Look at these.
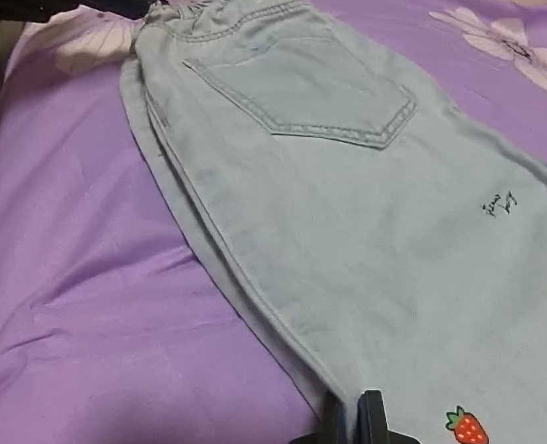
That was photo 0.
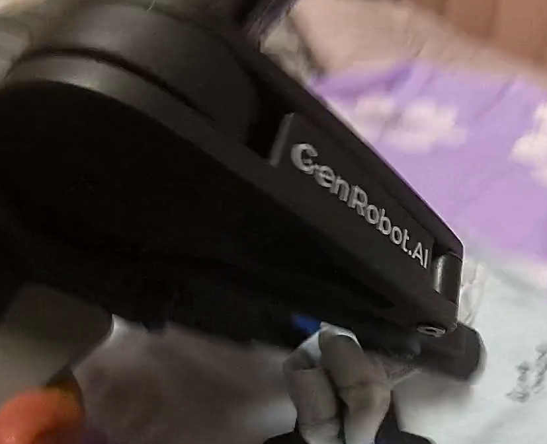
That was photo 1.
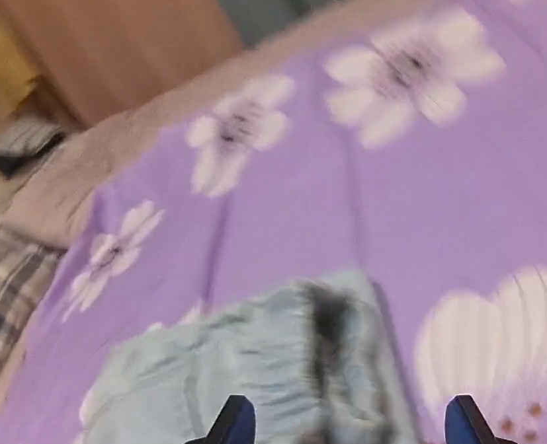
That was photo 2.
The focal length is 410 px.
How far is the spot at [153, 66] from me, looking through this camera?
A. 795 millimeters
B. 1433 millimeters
B
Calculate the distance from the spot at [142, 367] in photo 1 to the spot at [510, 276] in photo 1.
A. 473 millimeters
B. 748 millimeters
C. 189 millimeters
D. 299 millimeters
C
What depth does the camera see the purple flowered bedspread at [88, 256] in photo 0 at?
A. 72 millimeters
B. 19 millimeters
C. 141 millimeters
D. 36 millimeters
C
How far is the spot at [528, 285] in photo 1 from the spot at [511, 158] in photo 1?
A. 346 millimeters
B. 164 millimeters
A
